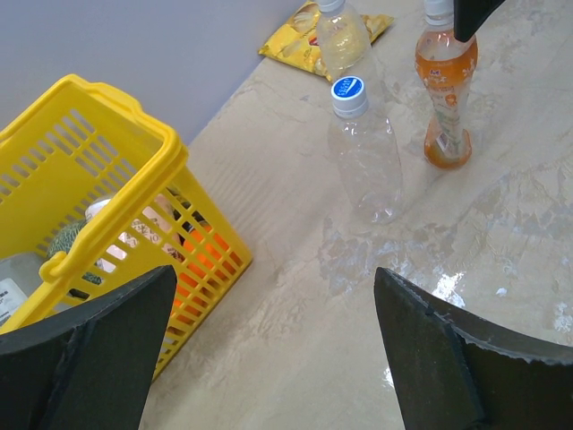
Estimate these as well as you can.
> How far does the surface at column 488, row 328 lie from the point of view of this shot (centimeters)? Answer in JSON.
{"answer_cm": 8.4}
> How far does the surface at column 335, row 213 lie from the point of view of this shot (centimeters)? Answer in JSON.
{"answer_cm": 49.3}
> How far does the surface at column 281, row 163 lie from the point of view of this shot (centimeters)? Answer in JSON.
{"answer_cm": 58.2}
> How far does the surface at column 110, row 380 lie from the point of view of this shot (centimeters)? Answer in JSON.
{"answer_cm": 9.5}
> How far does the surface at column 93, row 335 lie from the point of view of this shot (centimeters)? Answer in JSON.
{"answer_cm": 8.6}
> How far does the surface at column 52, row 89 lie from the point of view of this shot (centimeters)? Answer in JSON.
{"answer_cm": 47.0}
